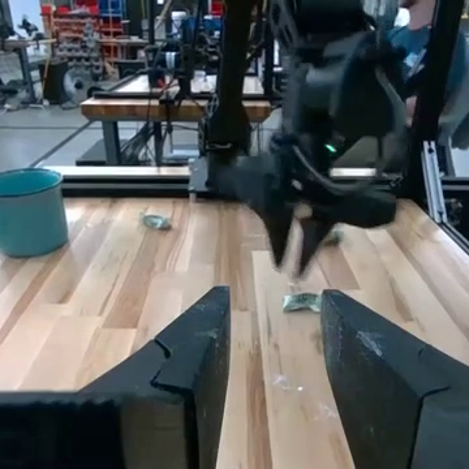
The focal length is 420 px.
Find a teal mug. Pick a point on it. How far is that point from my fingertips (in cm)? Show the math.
Where the fingertips would meet: at (281, 312), depth ≈ 11.0 cm
Teal mug: at (29, 201), depth ≈ 55.5 cm
Forward = object depth - fingertip depth = 55.5 - 11.0 = 44.5 cm
Right of the fingertips ≈ -29.2 cm
Down from the fingertips ≈ -6.8 cm
Total distance = √(forward² + right² + down²) = √(44.5² + (-29.2)² + (-6.8)²) = 53.7 cm
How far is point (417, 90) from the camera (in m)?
0.722
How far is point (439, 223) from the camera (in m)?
0.697
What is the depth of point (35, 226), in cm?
57.3
